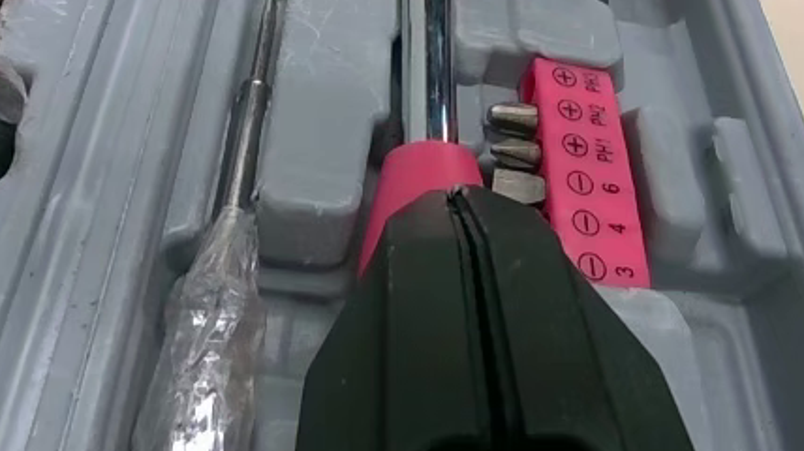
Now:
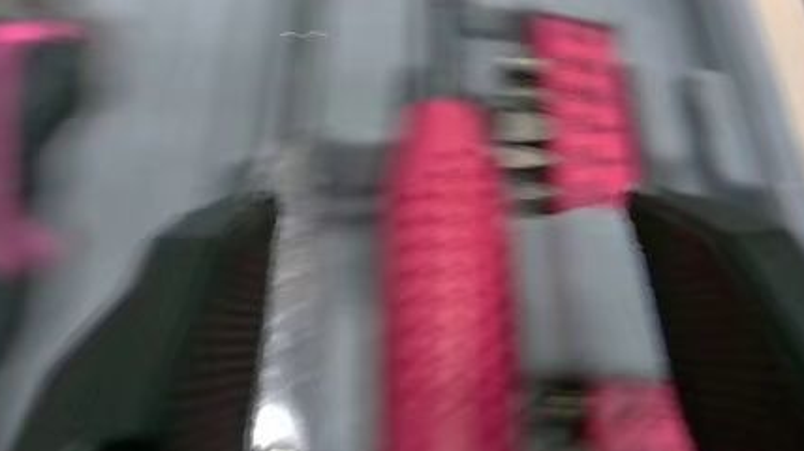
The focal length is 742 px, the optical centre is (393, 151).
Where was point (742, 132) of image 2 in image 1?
[768, 190]
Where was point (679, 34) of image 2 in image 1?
[691, 76]
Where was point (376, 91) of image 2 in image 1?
[341, 147]
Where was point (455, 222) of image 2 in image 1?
hidden
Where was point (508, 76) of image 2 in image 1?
[496, 127]
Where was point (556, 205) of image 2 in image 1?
hidden
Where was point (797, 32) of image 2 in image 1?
out of view
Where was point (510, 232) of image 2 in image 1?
hidden
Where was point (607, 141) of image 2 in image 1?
[613, 205]
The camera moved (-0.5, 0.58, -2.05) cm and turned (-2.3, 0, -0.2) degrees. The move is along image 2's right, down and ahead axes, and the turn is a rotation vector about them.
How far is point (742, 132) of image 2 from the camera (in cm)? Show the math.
In image 1: (768, 190)
Lens distortion: small
With the camera's turn undone = (768, 190) rotated by (2.3, 0, 0.2) degrees = (767, 161)
Parallax in y = 161 − 132 = 29 px
Pixels from centre = 161 − 151 = 10 px
Depth = (focal length × move down − pixels from centre × move ahead) / parallax = (742 × 0.58 − 10 × (-2.05)) / 29 = (430.36 − (-20.5)) / 29 = 450.86 / 29 = 15.5 cm
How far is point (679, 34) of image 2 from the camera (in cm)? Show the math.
In image 1: (691, 76)
Lens distortion: small
With the camera's turn undone = (691, 76) rotated by (2.3, 0, 0.2) degrees = (693, 47)
Parallax in x = 693 − 679 = 14 px
Pixels from centre = 693 − 393 = 300 px
Depth = (focal length × move right − pixels from centre × move ahead) / parallax = (742 × (-0.5) − 300 × (-2.05)) / 14 = (-371 − (-615)) / 14 = 244 / 14 = 17.4 cm
